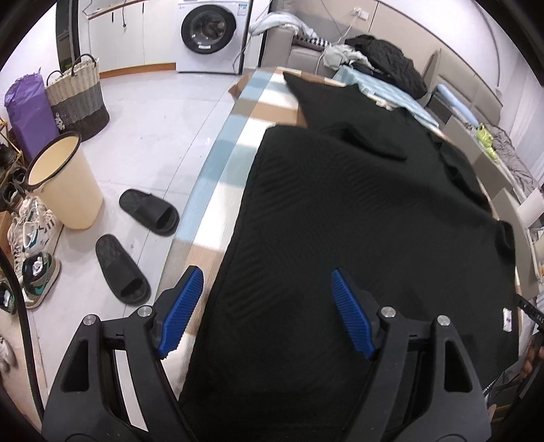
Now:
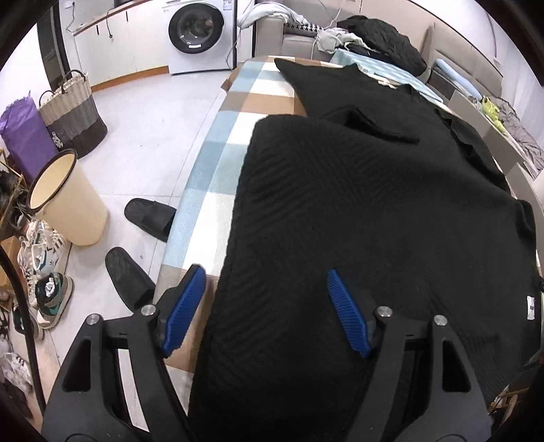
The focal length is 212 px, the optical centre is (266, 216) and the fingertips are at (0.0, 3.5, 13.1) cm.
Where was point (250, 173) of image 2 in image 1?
[257, 174]
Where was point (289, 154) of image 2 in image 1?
[292, 160]
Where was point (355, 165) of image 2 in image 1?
[349, 176]
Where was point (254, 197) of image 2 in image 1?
[259, 197]
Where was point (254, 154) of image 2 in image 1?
[262, 157]
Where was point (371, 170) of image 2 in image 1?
[362, 182]
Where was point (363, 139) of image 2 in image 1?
[357, 154]
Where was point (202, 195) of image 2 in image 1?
[212, 188]
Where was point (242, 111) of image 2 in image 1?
[251, 117]
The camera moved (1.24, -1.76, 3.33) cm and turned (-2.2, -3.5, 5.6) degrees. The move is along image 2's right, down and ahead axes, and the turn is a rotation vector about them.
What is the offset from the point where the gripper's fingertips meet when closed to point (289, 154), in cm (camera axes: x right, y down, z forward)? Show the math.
Same point in image 1: (292, 160)
Lens distortion: small
Without the rotation = (292, 160) rotated by (2.2, 3.5, -5.6) degrees = (299, 148)
Parallax in x = 299 - 289 = 10 px
Pixels from centre = 299 - 266 = 33 px
Depth = (focal length * move right - pixels from centre * move ahead) / parallax = (212 * 1.24 - 33 * 3.33) / 10 = (262.88 - 109.89) / 10 = 152.99 / 10 = 15.3 cm
Right of the camera = (x - centre x) * depth / focal length = (289 - 266) * 15.3 / 212 = 1.7 cm
Down from the camera = (y - centre y) * depth / focal length = (154 - 216) * 15.3 / 212 = -4.5 cm
From the fingertips = (right, down, depth) - fingertips = (1.7, -4.5, 15.3) - (0.0, 3.5, 13.1) = (1.7, -8.0, 2.2) cm
Is that point where the fingertips would close? no
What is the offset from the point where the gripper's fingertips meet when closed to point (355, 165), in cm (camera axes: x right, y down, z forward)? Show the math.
Same point in image 1: (349, 176)
Lens distortion: small
Without the rotation = (349, 176) rotated by (2.2, 3.5, -5.6) degrees = (360, 157)
Parallax in y = 157 - 165 = -8 px, too small to triangulate
Depth ≈ 17.0 cm
Right of the camera ≈ 7.8 cm
Down from the camera ≈ -4.4 cm
From the fingertips = (right, down, depth) - fingertips = (7.8, -4.4, 17.0) - (0.0, 3.5, 13.1) = (7.8, -7.9, 3.9) cm
Is that point where the fingertips would close? no
